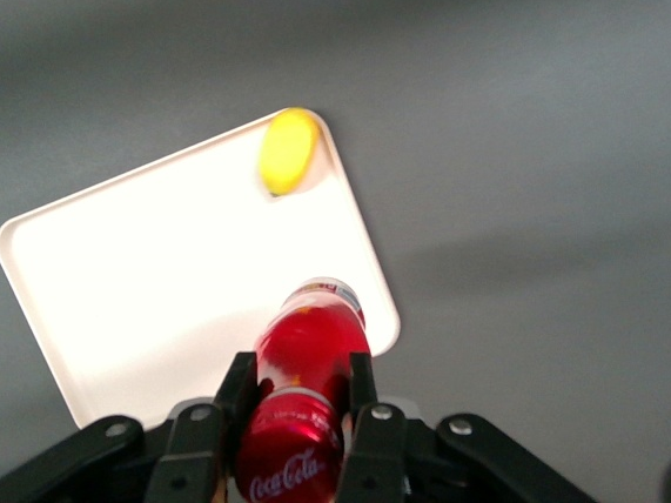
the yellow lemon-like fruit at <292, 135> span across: 4.6 centimetres.
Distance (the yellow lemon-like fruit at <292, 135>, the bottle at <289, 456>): 32.2 centimetres.
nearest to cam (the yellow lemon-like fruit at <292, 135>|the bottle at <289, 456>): The bottle.
